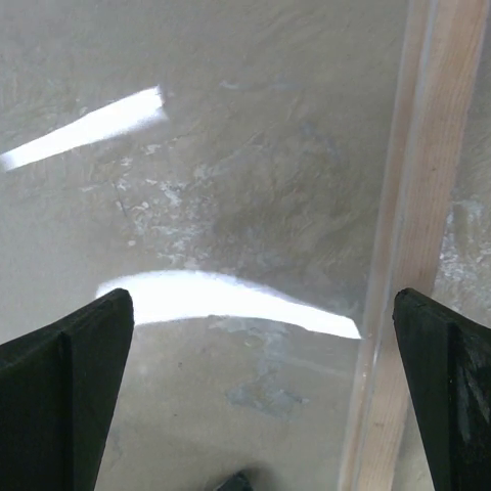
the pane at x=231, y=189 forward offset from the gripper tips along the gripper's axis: 4.5 centimetres.
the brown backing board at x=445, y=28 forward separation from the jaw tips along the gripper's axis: 6.5 centimetres.
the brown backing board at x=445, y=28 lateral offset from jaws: Right 5.9 centimetres.
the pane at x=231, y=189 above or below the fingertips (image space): Above.
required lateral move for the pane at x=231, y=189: Left.
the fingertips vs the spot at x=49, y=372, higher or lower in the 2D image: Higher.
